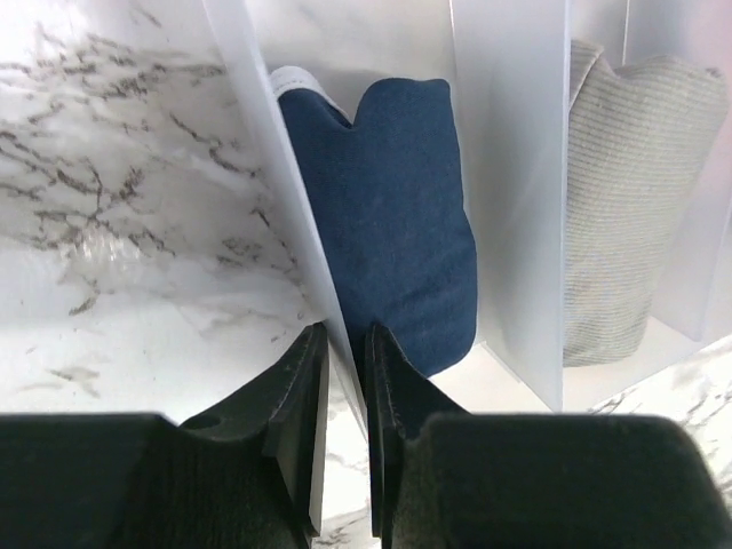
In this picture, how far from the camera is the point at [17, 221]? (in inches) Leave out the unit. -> 5.1
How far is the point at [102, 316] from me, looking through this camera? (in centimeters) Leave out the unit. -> 14.9
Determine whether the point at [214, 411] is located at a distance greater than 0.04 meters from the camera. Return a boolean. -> true
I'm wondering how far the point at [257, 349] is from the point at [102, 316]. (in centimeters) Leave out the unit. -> 5.6
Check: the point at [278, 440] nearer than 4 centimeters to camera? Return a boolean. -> false
